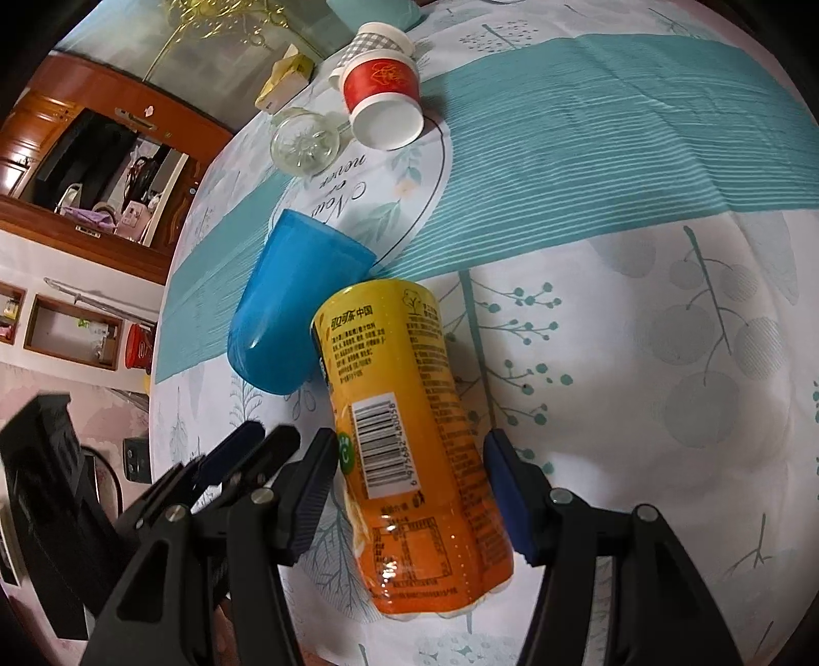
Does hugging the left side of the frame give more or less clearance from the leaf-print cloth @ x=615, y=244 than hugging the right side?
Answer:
more
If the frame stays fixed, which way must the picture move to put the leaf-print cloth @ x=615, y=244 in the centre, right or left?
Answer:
left
